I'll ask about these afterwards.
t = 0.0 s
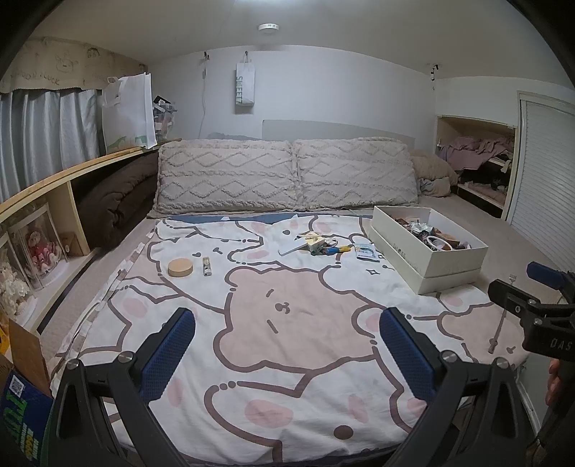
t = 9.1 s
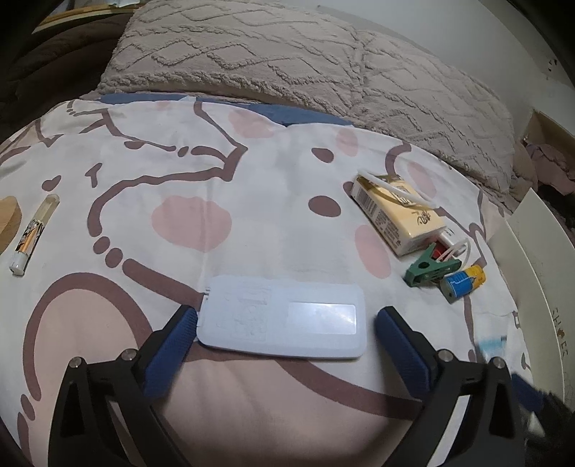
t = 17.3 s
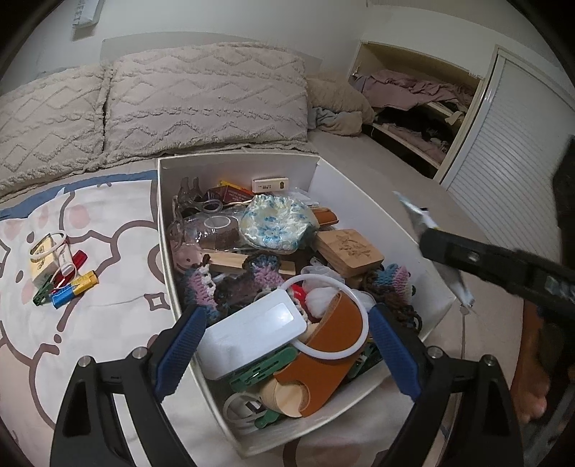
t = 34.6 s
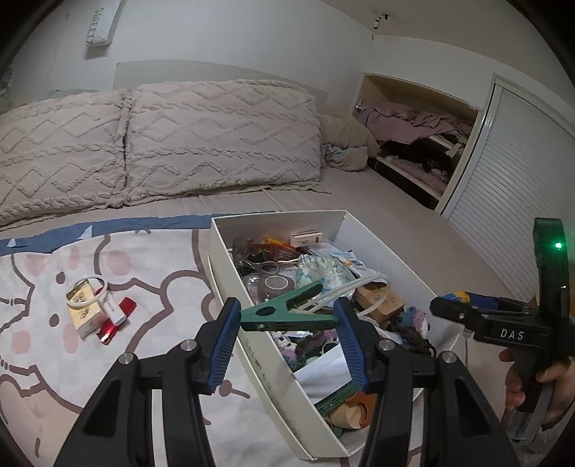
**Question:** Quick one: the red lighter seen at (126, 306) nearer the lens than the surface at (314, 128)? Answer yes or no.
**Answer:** Yes.

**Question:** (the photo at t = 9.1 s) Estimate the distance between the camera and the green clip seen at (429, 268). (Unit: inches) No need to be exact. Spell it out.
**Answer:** Five inches.

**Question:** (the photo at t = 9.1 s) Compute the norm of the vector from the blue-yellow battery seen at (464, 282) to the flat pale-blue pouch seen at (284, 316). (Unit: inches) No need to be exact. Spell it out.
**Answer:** Six inches.

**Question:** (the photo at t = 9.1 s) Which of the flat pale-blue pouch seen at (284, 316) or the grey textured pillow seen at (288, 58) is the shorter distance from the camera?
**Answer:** The flat pale-blue pouch.

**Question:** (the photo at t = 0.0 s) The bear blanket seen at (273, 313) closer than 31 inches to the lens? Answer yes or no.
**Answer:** Yes.

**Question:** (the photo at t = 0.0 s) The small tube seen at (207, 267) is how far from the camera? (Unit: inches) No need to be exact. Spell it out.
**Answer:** Twenty-one inches.

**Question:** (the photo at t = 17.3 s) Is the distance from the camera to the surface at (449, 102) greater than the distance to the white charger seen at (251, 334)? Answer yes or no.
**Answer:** Yes.

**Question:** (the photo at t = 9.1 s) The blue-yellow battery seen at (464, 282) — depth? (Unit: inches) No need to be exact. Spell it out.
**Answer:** Five inches.

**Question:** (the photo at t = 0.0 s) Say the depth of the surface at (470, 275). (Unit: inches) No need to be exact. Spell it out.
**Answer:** Eighteen inches.

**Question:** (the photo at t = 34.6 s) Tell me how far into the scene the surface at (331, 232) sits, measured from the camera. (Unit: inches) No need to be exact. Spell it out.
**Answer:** Seventeen inches.

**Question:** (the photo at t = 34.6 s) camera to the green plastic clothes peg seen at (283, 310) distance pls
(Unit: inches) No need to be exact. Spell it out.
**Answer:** Four inches.

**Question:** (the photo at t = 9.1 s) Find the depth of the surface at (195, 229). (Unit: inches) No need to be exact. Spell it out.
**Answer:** Five inches.

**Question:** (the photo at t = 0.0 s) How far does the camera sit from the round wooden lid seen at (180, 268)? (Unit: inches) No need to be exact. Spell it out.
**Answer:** Twenty inches.

